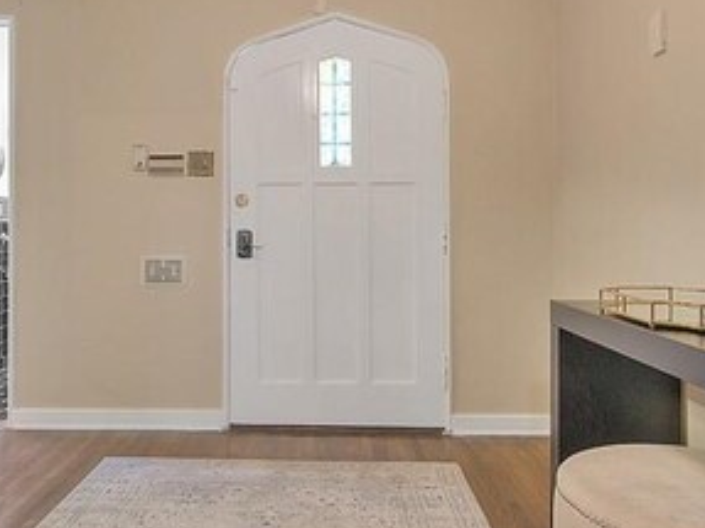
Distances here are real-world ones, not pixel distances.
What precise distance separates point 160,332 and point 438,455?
60.4 inches

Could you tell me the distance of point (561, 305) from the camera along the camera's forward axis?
2485mm

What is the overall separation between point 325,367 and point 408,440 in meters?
0.56

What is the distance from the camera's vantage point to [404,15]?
12.4ft

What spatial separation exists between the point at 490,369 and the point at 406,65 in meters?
1.65

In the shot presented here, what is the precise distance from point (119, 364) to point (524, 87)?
102 inches

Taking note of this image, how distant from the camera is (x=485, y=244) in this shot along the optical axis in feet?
12.7

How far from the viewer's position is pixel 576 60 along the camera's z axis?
139 inches

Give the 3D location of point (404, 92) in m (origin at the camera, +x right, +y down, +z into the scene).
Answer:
(0.26, -0.91, 3.81)

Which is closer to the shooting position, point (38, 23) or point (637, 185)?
point (637, 185)

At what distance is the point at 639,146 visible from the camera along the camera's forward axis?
2.84m

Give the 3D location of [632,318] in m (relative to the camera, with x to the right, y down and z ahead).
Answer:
(0.77, 0.14, 2.14)

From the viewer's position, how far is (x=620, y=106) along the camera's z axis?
3.02m

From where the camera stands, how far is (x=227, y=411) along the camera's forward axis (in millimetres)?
3837

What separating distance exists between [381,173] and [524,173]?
0.74m

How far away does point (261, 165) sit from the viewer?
378cm

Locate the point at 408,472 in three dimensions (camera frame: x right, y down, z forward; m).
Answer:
(0.23, 0.89, 3.25)

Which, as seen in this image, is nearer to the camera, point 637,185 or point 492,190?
point 637,185

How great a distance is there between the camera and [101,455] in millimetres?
3344

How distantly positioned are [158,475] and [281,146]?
1.73m
